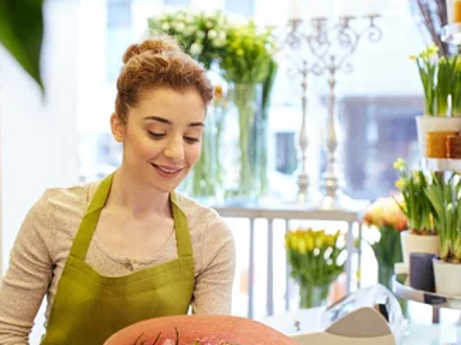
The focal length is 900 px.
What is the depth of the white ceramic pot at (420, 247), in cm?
253.3
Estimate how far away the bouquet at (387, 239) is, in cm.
322.5
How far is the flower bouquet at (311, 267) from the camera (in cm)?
343.4
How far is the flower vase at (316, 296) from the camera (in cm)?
347.7
